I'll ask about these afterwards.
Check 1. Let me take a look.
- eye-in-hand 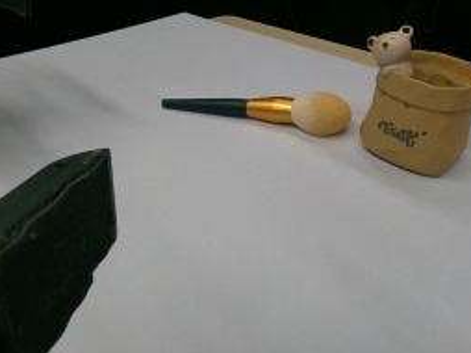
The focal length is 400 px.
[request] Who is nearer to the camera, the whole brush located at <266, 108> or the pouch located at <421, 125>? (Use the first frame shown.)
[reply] pouch
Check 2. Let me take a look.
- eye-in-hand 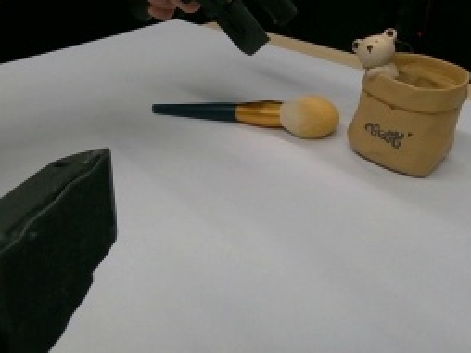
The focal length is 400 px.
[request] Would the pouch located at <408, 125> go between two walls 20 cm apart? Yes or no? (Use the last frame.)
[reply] yes
